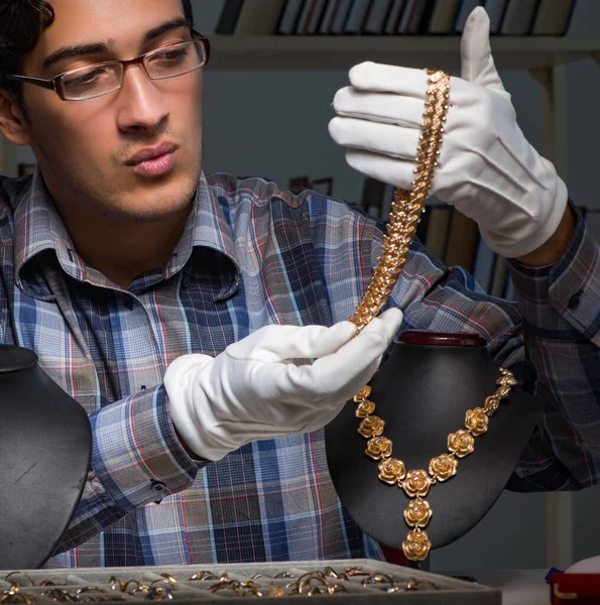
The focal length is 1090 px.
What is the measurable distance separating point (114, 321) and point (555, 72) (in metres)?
1.29

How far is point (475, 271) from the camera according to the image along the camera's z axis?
8.36ft

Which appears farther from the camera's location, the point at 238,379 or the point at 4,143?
the point at 4,143

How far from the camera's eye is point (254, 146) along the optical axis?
2.85 m

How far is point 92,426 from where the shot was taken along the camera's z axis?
1.35m

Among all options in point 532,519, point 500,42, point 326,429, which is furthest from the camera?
point 532,519

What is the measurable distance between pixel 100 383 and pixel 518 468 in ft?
2.00

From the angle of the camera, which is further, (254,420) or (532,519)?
(532,519)

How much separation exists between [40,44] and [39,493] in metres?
0.73

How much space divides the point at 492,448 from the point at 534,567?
1.79m

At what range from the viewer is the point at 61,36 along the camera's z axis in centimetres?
152

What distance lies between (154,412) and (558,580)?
527mm

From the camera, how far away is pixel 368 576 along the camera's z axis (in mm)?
918

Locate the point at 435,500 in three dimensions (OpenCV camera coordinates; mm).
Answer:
(159, 233, 1283)

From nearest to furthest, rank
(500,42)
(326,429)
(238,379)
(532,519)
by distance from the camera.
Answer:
(238,379) → (326,429) → (500,42) → (532,519)

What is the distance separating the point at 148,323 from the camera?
63.7 inches

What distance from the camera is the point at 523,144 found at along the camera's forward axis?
1.28m

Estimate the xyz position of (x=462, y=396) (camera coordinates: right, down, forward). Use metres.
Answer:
(0.20, 0.12, 1.34)

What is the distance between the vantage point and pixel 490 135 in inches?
47.9

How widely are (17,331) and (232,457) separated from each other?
362 millimetres

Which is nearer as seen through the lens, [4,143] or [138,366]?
[138,366]

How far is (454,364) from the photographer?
1348 millimetres

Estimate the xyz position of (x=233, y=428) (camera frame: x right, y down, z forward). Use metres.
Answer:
(-0.07, 0.14, 1.22)
